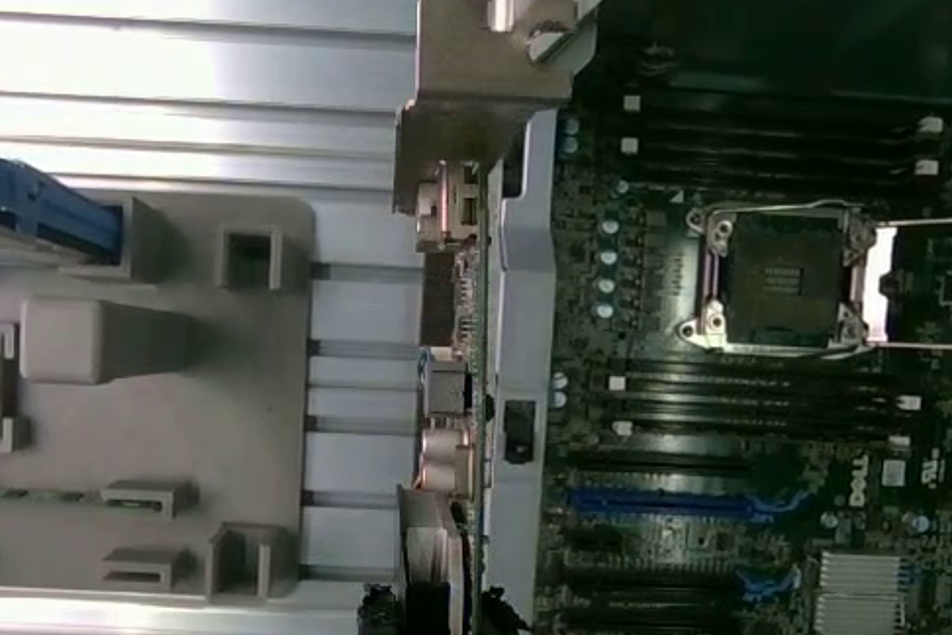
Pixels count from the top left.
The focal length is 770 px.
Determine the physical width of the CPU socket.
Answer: 0.081 meters.
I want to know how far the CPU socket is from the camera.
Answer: 0.385 meters.
